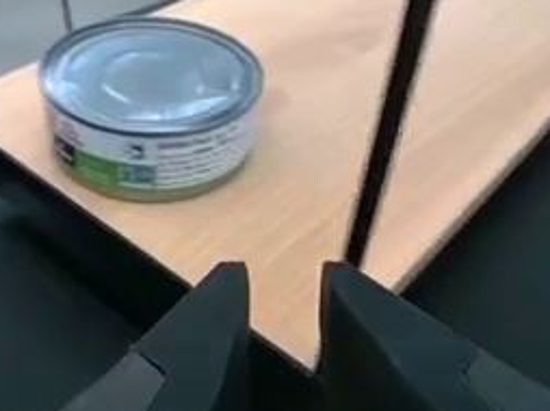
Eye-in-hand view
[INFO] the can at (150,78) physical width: 77 millimeters
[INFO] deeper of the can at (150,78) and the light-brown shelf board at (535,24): the light-brown shelf board
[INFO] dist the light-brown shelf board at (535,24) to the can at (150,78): 259 millimeters
